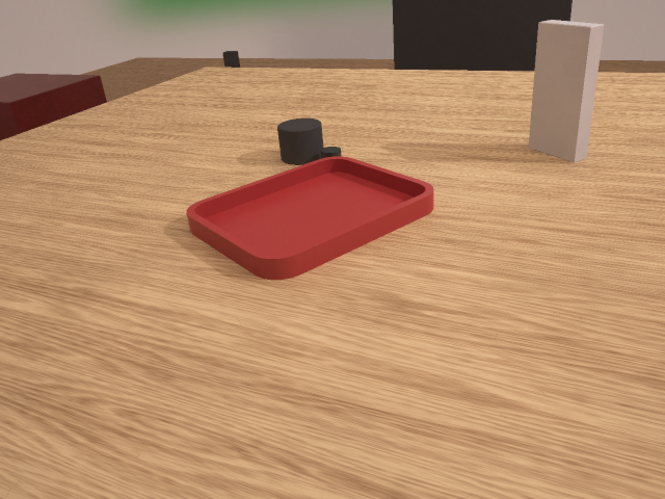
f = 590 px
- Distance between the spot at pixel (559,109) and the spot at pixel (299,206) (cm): 26.2 centimeters
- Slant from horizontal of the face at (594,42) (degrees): 90 degrees
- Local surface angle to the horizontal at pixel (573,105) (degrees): 90 degrees
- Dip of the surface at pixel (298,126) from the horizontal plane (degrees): 1 degree
